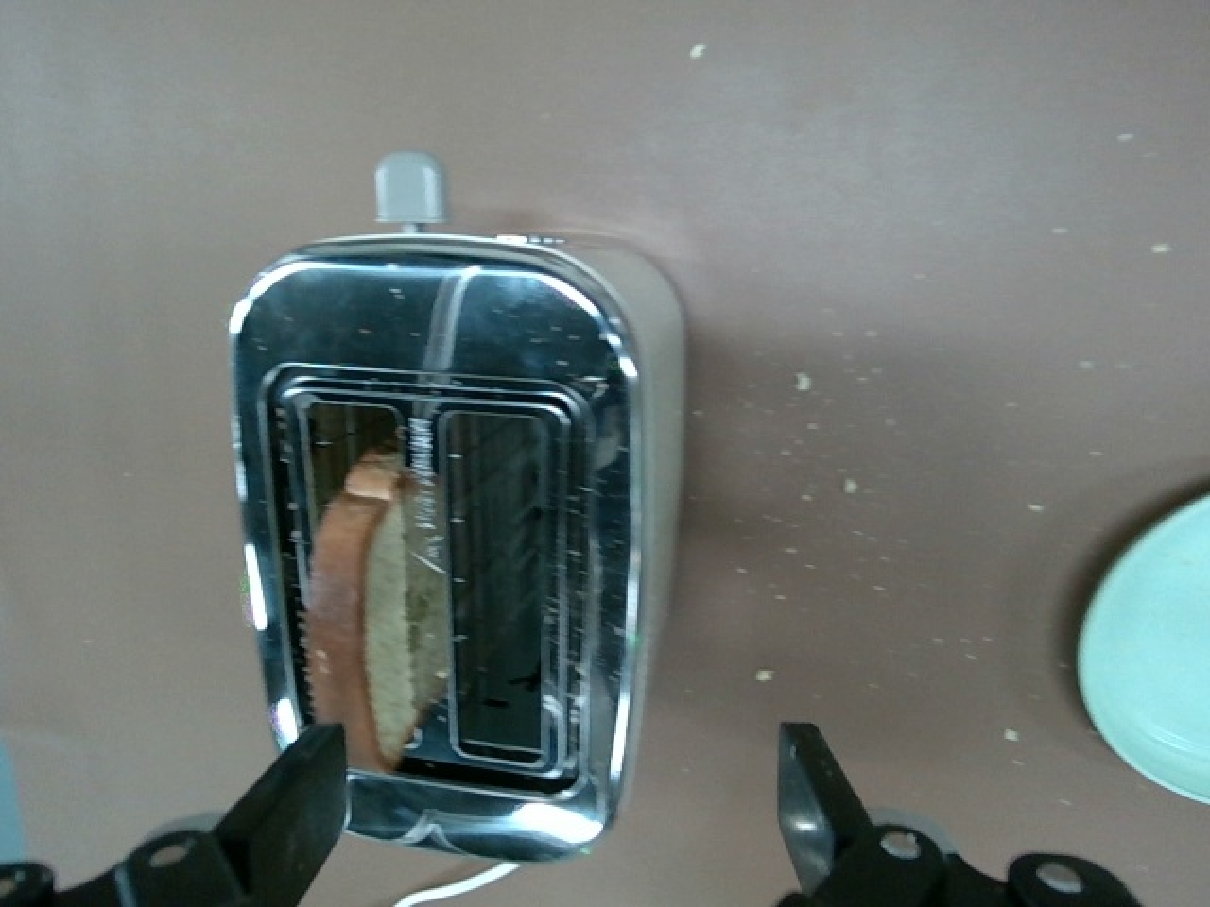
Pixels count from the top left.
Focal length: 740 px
- the bread slice end-to-end length: 11.0 centimeters.
- measured depth of the bread slice: 23.5 centimeters.
